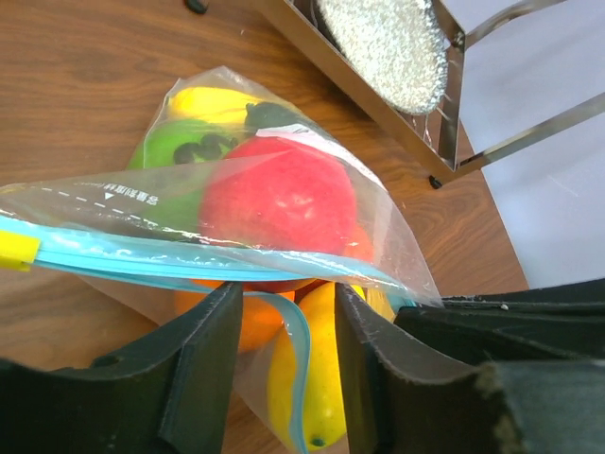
Operator: gripper needs to avoid the orange fruit near (261,319) — move left or right?
a: right
b: left
Robot: a
Operator: Work out the camera-relative left/right, up/down and forward/back move that takes the orange fruit near (261,319) to the spot where the red fruit near (278,194) is.
a: right 1.2 cm, up 6.2 cm, back 4.2 cm
b: right 1.2 cm, down 6.2 cm, back 4.2 cm
Robot: a
